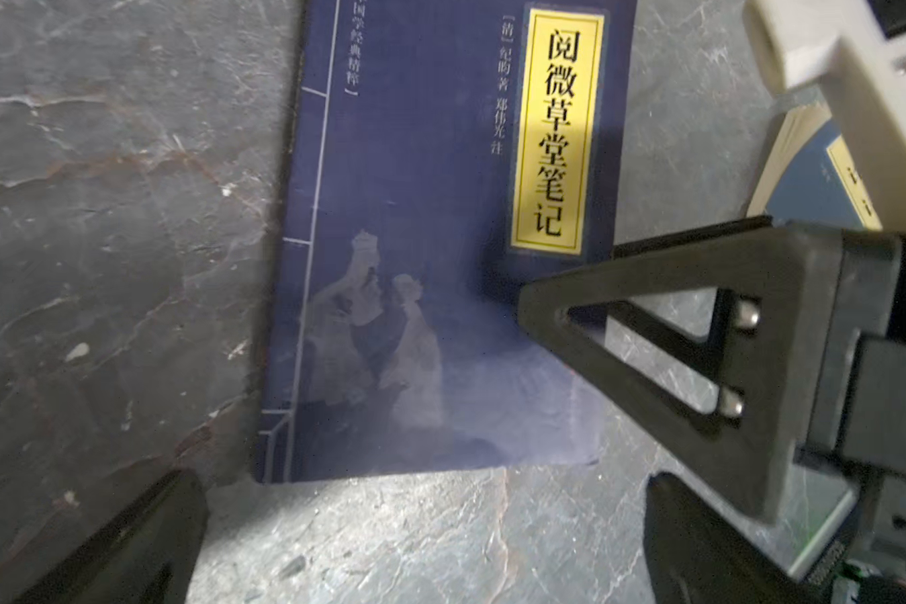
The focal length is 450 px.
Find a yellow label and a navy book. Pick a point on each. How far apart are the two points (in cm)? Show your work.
Yellow label: pixel (565, 35), depth ~ 18.3 cm
Navy book: pixel (467, 63), depth ~ 17.9 cm
Gap across the image ~ 4.2 cm
Depth gap = 18.3 - 17.9 = 0.4 cm
Total distance = sqrt(gap across the image**2 + depth gap**2) = sqrt(4.2**2 + 0.4**2) = 4.2 cm
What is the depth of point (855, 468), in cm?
10.3
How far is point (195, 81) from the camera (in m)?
0.146
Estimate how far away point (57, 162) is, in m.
0.125
